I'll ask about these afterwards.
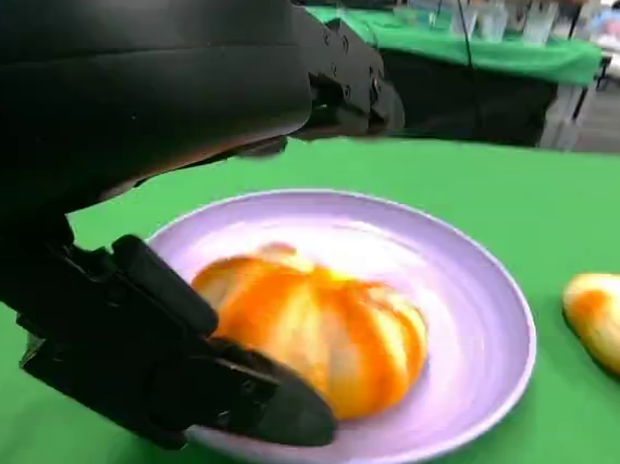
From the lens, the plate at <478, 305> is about 0.232 metres away.
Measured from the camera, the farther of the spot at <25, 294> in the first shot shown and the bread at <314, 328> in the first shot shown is the bread at <314, 328> in the first shot shown.
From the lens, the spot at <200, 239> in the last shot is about 0.255 metres away.
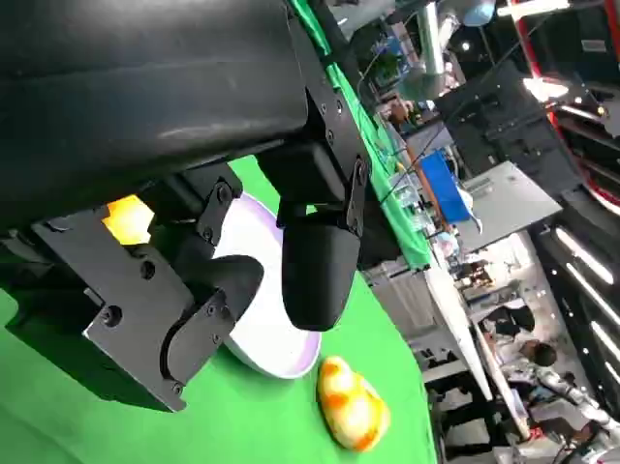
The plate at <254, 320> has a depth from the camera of 0.368 metres.
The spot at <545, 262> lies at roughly 5.291 metres from the camera.
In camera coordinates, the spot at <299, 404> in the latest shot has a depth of 0.381 metres.
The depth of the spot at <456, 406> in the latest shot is 3.238 metres.
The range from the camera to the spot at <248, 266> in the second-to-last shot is 0.178 metres.
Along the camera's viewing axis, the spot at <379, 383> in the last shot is 0.598 metres out.
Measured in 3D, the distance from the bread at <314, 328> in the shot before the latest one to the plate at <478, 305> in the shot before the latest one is 0.118 metres.
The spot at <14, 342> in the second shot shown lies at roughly 0.186 metres from the camera.
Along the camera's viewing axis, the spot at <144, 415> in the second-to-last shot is 0.102 metres out.
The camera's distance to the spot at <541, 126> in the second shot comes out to 2.225 metres.
